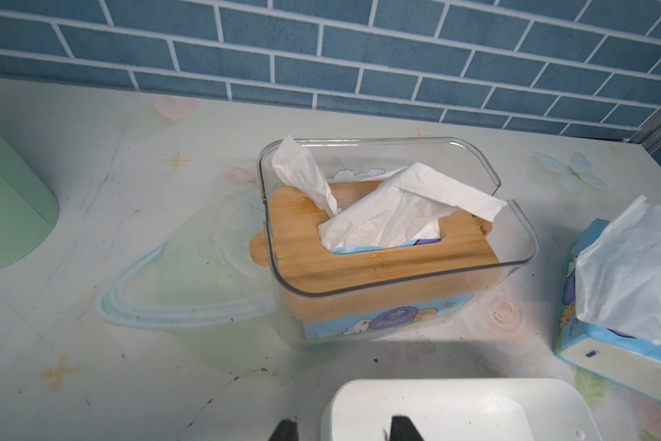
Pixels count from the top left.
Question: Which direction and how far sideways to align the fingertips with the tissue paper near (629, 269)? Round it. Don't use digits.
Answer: Right: twenty-four centimetres

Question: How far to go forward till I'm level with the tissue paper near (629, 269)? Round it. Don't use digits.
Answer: Fifteen centimetres

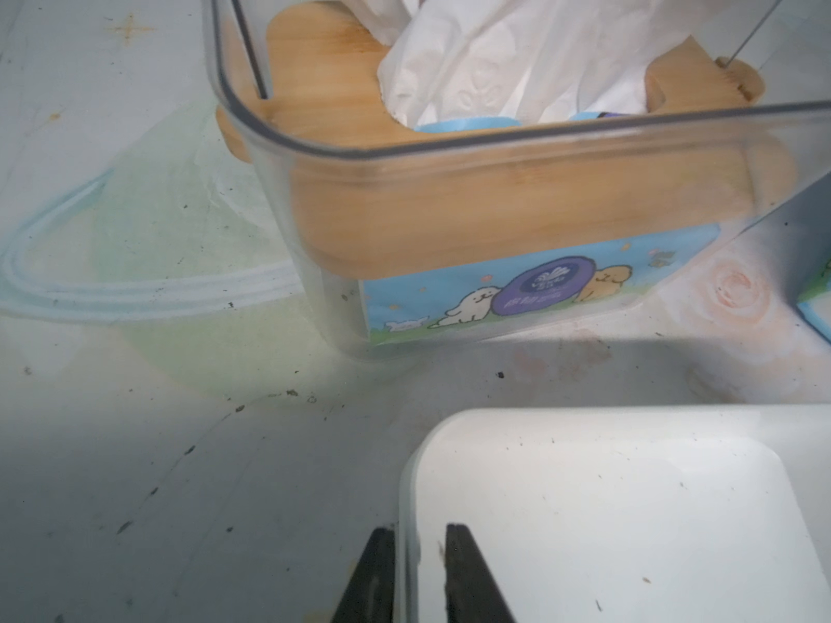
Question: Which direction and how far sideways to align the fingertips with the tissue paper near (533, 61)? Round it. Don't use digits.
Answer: Right: three centimetres

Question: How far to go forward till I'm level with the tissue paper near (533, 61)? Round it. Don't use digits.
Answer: Six centimetres

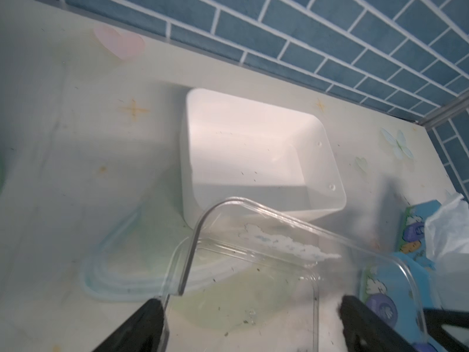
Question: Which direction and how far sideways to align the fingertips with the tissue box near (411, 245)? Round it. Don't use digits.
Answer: Right: twenty-seven centimetres

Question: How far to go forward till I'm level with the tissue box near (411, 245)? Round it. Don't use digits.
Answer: Nineteen centimetres

